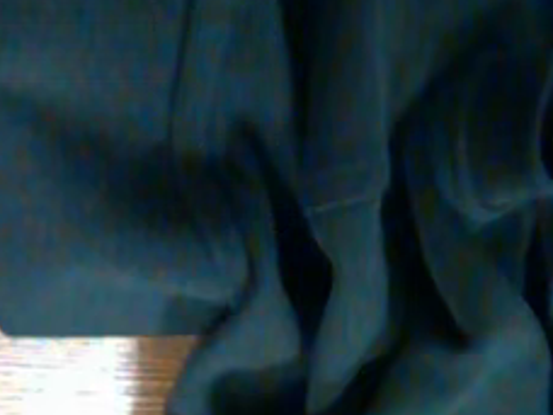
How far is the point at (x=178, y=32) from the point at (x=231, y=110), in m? 0.022 m
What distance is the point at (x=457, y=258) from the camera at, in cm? 21.5 cm
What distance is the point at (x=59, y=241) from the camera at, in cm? 17.1 cm
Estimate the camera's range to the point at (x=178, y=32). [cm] 17.4 cm
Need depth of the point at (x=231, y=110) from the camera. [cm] 18.5 cm
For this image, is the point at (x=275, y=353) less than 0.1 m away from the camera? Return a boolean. false
